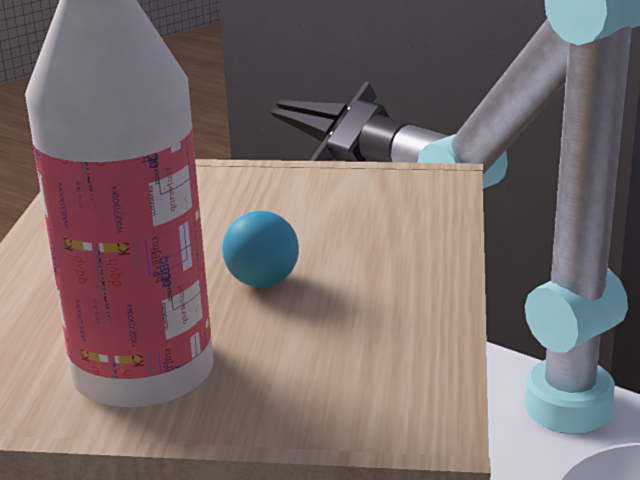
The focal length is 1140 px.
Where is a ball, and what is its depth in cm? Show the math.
Location: (260, 249)
Opposite edges: (233, 222), (287, 275)
Span in the image = √((287 − 233)² + (275 − 222)²) = 76 px
Physical span ≈ 3.9 cm
Distance from the camera = focal length × physical span / span in the image = 1140 × 3.9 / 76 = 58.5 cm
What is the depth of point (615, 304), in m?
0.97
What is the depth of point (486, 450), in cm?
47.0
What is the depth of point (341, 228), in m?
0.65
